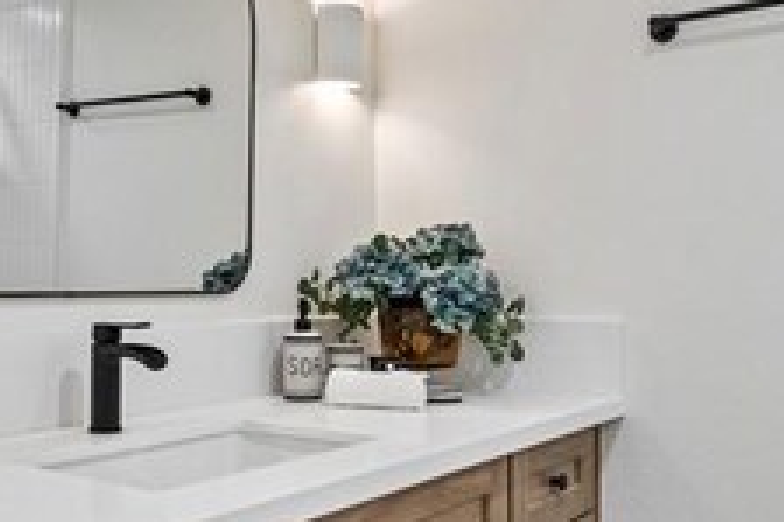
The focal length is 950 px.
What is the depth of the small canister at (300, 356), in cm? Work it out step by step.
Opposite edges: (304, 298), (303, 402)
True span: about 20.6 cm
Apparent span = sqrt((304 - 303)^2 + (402 - 298)^2) = 104 px
Depth = focal length * true span / apparent span = 950 * 20.6 / 104 = 188.2 cm
